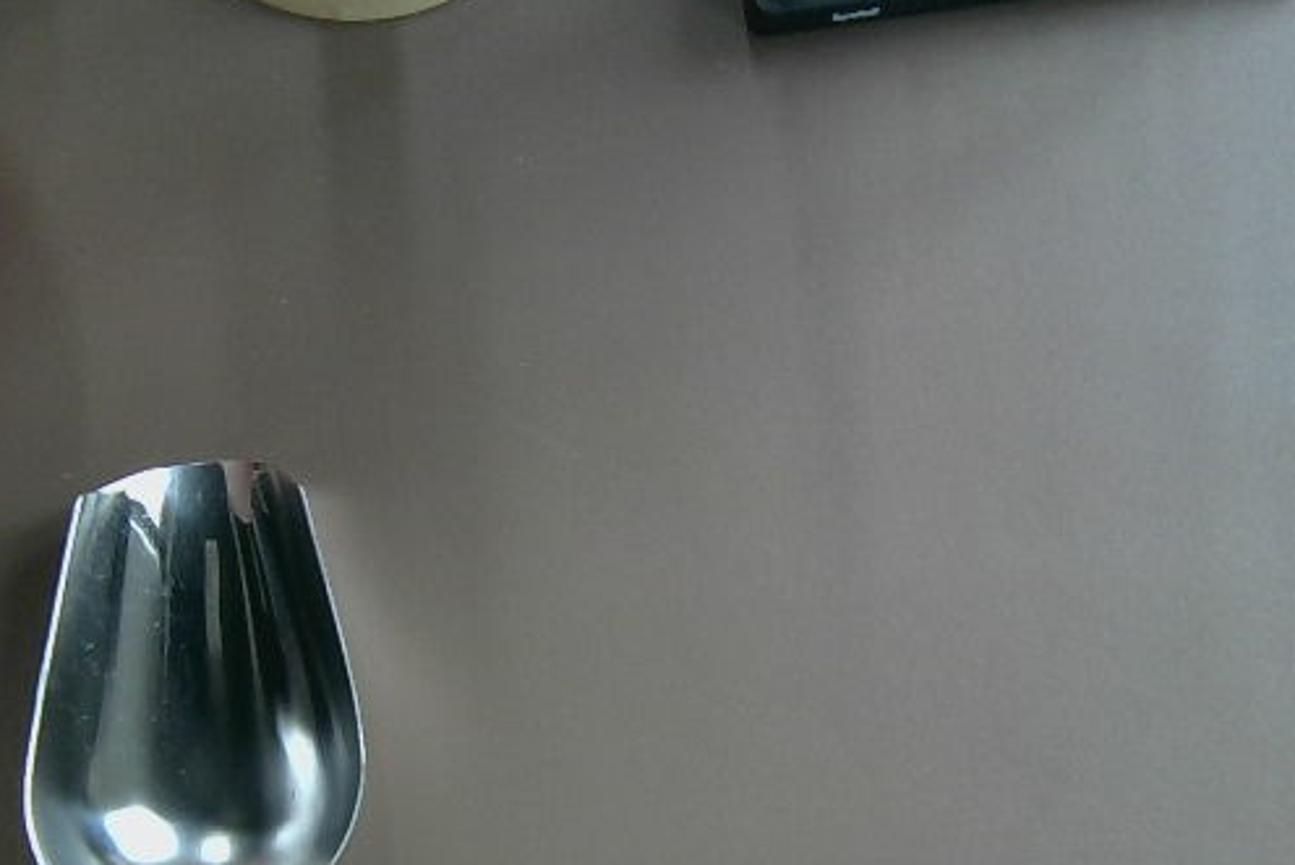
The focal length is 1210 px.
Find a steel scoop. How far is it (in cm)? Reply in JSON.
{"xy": [197, 727], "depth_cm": 36.5}
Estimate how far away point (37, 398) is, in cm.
38.3
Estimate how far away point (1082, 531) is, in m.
0.40
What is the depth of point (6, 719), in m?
0.38
